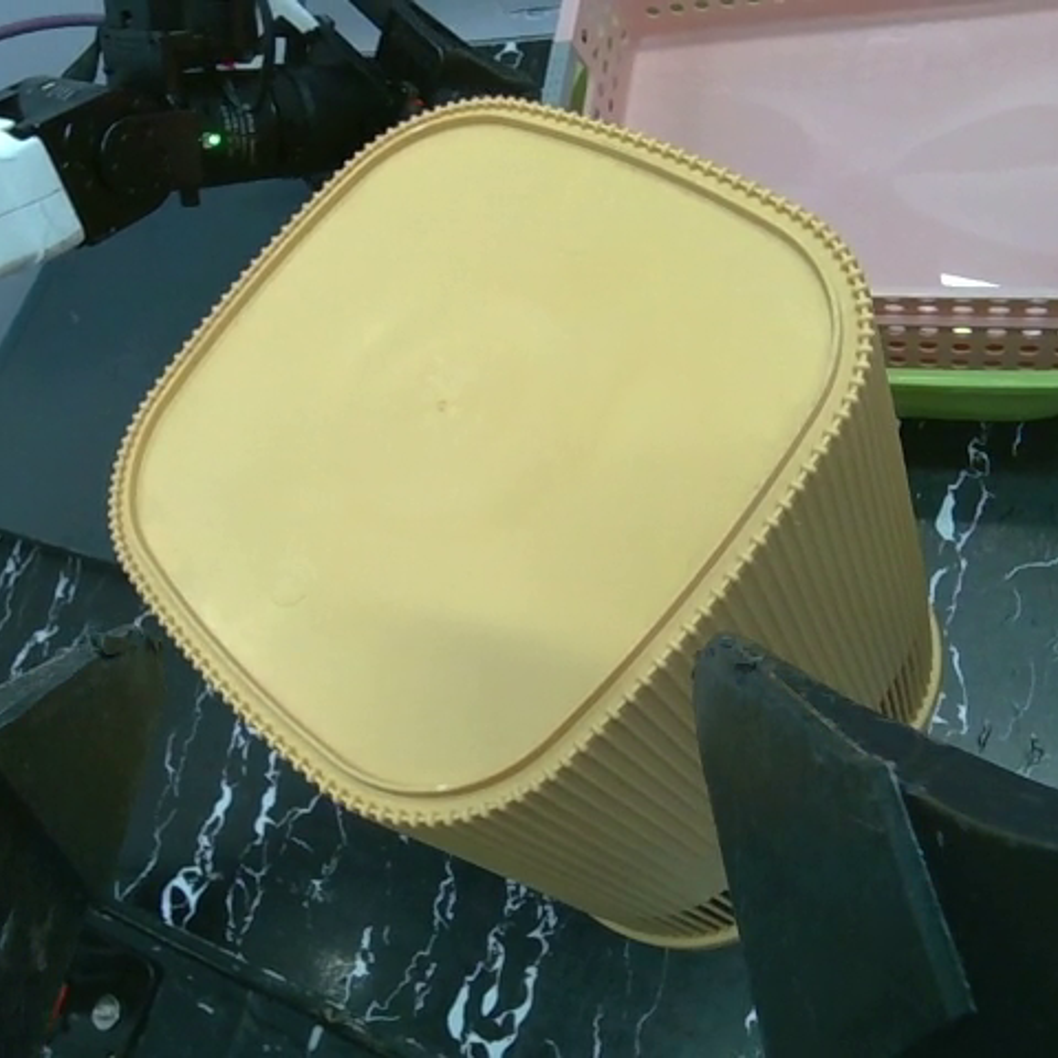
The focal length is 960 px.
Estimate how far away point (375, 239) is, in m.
0.31
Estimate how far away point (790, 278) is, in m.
0.24
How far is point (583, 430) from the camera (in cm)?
25.4
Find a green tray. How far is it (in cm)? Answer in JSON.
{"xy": [937, 395], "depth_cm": 46.5}
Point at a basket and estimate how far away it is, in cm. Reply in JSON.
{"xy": [995, 188], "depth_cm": 49.0}
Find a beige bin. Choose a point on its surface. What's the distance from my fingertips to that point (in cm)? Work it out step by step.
Where the fingertips would meet: pixel (418, 652), depth: about 14.9 cm
Beige bin: pixel (510, 461), depth: about 25.9 cm
Forward = object depth - fingertip depth = 25.9 - 14.9 = 11.0 cm
Right of the fingertips: about 1.9 cm
Down from the fingertips: about -3.8 cm
Total distance = sqrt(forward^2 + right^2 + down^2) = sqrt(11.0^2 + 1.9^2 + (-3.8)^2) = 11.8 cm
